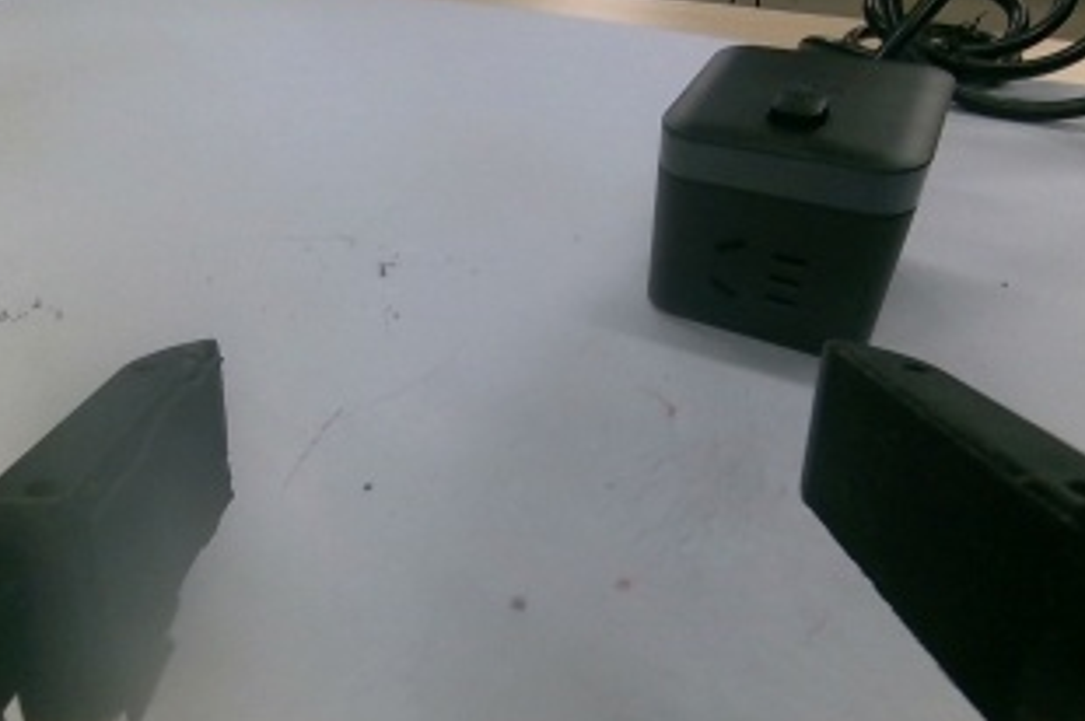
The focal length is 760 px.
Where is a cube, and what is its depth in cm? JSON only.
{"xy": [792, 201], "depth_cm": 17.4}
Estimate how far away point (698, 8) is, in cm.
44.5
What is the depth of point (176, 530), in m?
0.084
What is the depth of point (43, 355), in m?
0.230
